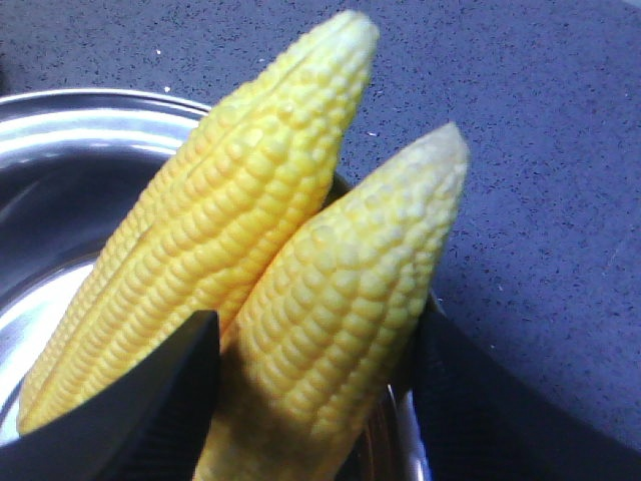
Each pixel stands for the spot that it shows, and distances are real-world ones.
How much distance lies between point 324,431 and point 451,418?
0.101ft

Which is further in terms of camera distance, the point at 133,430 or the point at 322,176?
the point at 322,176

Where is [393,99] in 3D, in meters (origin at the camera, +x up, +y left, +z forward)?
(0.087, -0.050, 0.340)

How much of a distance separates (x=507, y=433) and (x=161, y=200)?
98 mm

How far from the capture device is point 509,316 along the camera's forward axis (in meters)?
0.27

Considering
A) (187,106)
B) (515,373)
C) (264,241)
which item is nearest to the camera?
(264,241)

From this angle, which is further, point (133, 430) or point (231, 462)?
point (231, 462)

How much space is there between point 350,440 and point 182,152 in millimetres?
83

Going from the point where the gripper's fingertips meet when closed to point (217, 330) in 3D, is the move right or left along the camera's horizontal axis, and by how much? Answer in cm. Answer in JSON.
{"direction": "left", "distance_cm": 2.2}

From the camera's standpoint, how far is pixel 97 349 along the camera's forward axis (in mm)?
140

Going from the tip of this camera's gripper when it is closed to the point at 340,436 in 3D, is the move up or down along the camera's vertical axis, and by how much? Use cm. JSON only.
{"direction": "down", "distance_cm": 1.8}

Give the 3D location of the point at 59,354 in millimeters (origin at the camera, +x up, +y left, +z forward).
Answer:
(-39, 79, 152)

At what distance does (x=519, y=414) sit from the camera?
0.08 metres

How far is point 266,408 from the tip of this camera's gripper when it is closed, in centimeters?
1.9

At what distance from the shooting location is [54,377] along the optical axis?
150 millimetres

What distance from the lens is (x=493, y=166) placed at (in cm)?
30.9

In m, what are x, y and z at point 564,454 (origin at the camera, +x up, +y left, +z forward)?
(-0.029, -0.031, 0.065)

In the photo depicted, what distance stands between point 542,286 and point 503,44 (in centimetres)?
18.2

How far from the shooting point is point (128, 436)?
6.7 centimetres

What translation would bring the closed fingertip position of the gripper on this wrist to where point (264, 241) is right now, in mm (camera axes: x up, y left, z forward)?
(26, 14, 4)

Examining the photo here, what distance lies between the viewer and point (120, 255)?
13.9cm

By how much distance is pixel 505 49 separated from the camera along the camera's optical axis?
35.4cm

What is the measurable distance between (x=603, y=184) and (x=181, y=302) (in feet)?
0.89

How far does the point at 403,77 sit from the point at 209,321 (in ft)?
0.93

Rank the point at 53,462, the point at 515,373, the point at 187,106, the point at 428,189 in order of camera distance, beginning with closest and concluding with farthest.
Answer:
the point at 53,462 → the point at 428,189 → the point at 187,106 → the point at 515,373

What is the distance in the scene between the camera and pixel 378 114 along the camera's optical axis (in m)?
0.34

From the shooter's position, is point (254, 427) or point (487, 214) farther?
point (487, 214)
